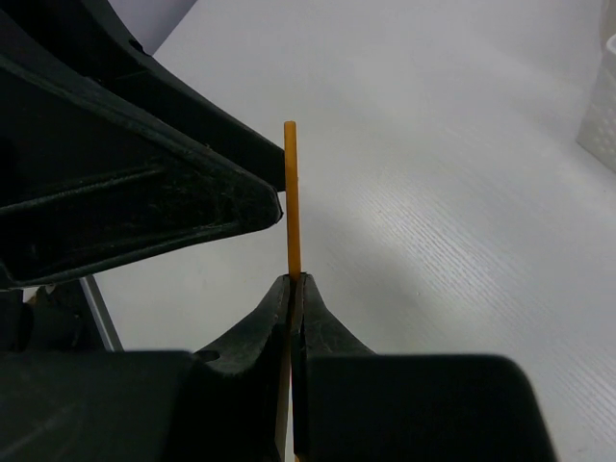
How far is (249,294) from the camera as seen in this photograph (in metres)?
0.367

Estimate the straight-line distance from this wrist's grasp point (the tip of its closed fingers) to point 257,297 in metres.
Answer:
0.221

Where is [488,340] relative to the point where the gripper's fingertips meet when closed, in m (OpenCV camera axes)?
(0.131, 0.056, 0.117)

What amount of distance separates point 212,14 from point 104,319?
0.419 metres

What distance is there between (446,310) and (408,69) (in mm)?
221

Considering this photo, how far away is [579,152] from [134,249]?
0.300 metres

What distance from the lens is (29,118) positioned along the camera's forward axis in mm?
105

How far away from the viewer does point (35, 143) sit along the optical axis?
10.8 centimetres

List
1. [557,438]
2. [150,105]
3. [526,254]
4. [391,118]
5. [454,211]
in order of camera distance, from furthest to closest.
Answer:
[391,118], [454,211], [526,254], [557,438], [150,105]

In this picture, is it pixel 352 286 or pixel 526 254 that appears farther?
pixel 352 286

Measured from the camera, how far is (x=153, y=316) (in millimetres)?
416

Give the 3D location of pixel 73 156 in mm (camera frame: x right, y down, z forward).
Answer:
(-69, -22, 109)

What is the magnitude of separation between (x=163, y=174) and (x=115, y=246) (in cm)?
2.8

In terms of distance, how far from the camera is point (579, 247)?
0.839 feet

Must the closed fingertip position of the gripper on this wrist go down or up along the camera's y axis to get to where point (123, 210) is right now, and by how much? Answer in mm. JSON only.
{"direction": "up", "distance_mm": 26}

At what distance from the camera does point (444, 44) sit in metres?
0.342

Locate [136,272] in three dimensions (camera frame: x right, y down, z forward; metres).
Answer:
(-0.205, 0.046, 0.447)

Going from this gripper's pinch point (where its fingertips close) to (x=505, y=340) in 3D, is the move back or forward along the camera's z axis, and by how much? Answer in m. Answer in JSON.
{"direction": "forward", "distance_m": 0.112}

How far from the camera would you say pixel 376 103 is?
358 mm

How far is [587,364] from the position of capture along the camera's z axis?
238 millimetres

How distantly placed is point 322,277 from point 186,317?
0.522ft

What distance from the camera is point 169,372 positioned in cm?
3.3

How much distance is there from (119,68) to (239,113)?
12.49 inches

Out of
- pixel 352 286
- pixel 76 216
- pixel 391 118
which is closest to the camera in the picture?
pixel 76 216

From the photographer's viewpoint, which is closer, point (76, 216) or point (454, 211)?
point (76, 216)

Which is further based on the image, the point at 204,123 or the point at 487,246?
the point at 487,246

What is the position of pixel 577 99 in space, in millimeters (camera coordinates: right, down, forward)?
(200, -100, 281)
